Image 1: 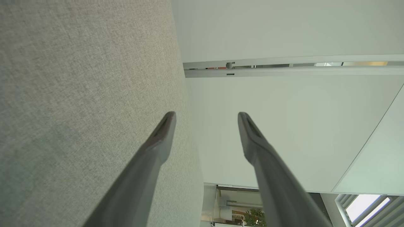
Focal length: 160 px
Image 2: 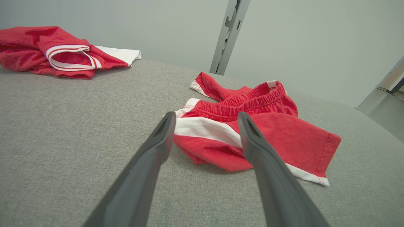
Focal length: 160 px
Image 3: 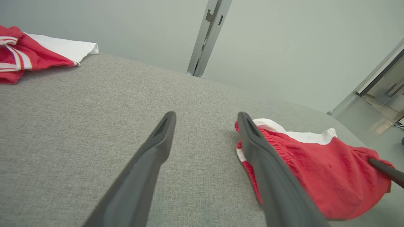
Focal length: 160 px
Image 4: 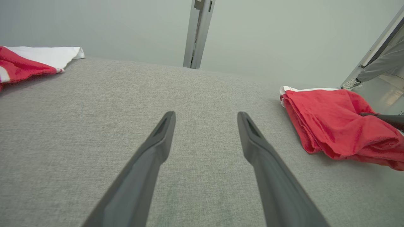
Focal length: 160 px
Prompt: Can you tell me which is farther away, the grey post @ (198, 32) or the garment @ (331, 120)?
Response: grey post

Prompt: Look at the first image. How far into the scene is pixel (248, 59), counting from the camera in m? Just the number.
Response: 0.656

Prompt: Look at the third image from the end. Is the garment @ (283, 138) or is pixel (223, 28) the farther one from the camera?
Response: pixel (223, 28)

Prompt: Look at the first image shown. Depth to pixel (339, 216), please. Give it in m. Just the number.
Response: 2.802

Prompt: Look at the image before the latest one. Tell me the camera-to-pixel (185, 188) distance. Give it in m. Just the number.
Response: 0.170

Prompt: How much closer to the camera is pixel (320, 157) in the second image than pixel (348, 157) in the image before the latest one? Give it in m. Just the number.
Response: 0.039

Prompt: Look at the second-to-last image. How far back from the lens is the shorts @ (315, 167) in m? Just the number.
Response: 0.213

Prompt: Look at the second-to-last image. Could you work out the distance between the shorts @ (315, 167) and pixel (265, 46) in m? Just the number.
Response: 0.591

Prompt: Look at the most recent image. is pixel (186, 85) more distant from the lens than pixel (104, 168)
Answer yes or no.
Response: yes

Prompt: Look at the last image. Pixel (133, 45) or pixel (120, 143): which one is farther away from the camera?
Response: pixel (133, 45)

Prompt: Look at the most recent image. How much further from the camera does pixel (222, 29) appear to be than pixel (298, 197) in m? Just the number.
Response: 0.551

